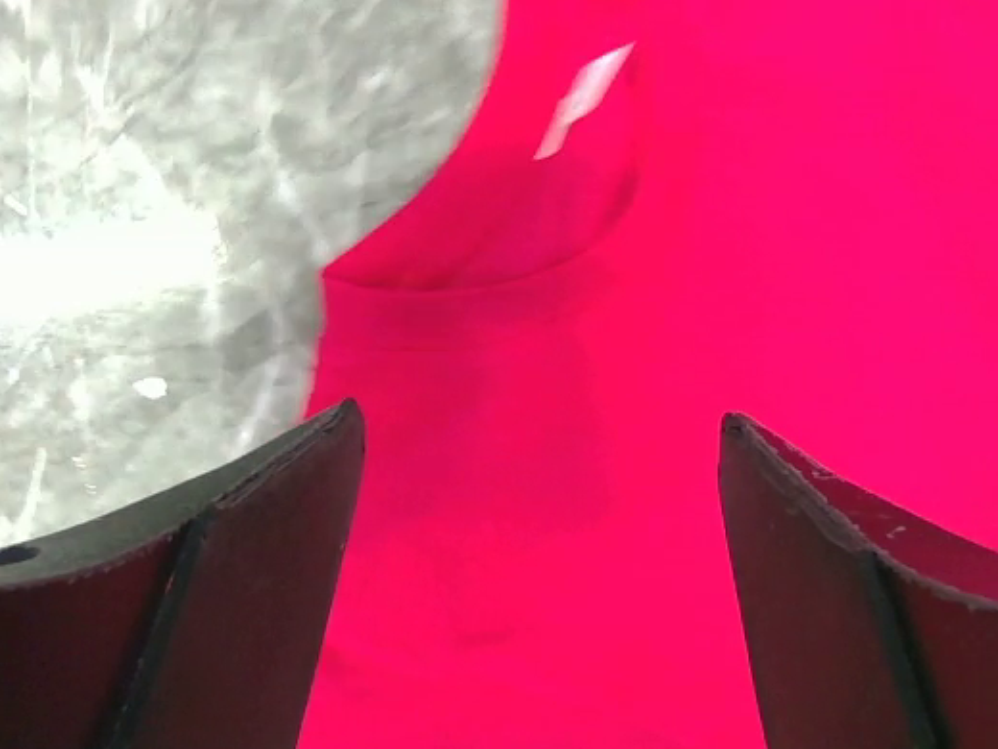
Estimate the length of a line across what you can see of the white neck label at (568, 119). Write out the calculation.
True size ≈ 4.6 cm
Endpoints: (545, 158), (612, 50)
Size in pixels = √((612 − 545)² + (158 − 50)²) = 127 px
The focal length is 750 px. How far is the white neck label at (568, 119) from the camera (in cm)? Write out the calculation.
Distance from the camera = focal length × true size / size in pixels = 750 × 4.6 / 127 = 27.2 cm
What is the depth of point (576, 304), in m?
0.268
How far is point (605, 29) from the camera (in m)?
0.262
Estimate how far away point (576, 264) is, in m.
0.266
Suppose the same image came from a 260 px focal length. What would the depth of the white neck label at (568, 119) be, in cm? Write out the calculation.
Distance from the camera = focal length × true size / size in pixels = 260 × 4.6 / 127 = 9.4 cm
